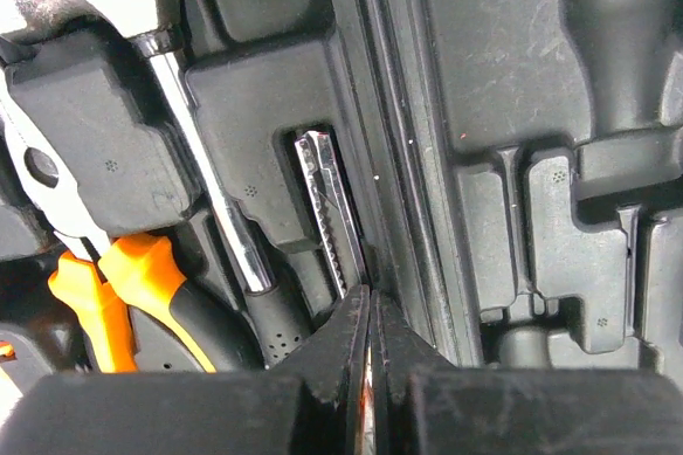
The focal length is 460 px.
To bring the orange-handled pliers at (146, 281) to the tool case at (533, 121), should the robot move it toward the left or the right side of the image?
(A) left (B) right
B
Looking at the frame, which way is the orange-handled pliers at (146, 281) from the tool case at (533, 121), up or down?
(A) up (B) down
B
